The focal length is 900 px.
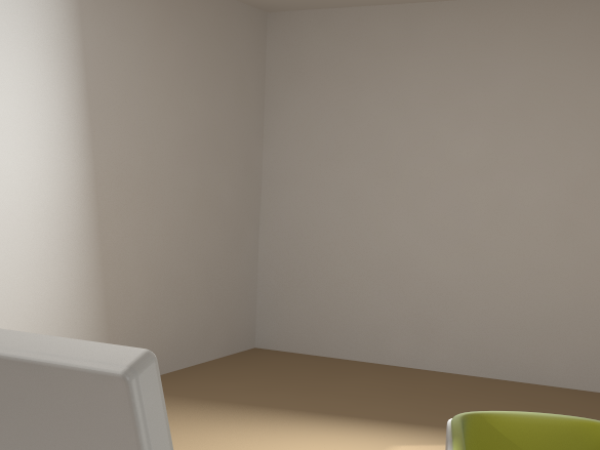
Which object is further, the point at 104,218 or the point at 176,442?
the point at 104,218

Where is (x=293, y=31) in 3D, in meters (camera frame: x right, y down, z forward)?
(-0.05, -1.51, 6.92)

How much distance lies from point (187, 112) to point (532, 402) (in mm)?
2895

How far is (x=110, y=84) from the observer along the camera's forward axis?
5.35 metres

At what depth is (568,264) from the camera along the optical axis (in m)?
6.05

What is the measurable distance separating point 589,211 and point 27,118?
142 inches

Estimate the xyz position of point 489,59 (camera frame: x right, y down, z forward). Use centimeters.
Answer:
(133, -115, 624)

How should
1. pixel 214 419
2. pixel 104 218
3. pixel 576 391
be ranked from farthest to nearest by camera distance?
pixel 576 391
pixel 104 218
pixel 214 419

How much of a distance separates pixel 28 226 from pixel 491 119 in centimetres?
321

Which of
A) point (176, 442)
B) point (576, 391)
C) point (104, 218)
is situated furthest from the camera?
point (576, 391)

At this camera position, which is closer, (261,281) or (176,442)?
(176,442)

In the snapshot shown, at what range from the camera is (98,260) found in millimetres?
5374

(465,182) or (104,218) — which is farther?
(465,182)

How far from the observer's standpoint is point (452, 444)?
1789mm

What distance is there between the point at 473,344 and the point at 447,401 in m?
0.87

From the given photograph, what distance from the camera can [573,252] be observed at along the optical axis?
6.03 meters

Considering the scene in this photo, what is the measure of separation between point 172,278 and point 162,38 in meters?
1.59

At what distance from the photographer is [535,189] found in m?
6.13

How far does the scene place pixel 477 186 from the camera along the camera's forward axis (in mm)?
6312

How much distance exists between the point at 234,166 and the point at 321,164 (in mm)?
669

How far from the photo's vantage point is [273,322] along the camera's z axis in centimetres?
706

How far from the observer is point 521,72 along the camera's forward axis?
6146 millimetres

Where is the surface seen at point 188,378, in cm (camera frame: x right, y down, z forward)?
(-72, 99, 594)
